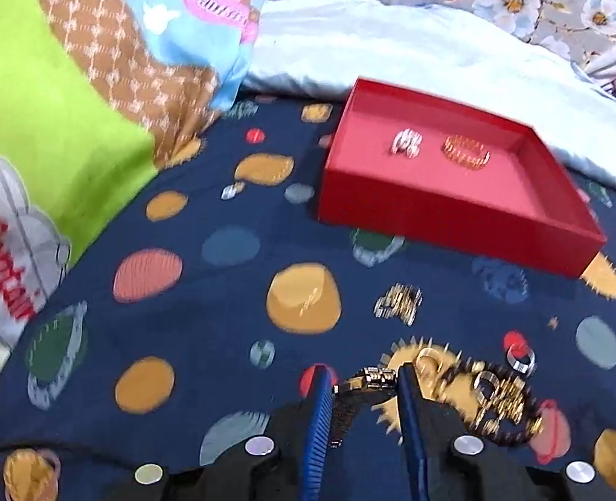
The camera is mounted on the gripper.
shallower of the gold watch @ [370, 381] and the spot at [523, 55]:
The gold watch @ [370, 381].
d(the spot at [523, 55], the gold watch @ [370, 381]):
1159 mm.
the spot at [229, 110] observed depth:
432 mm.
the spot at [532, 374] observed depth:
200 mm.
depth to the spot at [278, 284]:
235 mm.
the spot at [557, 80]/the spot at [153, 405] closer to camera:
The spot at [153, 405].
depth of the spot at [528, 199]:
357 mm.
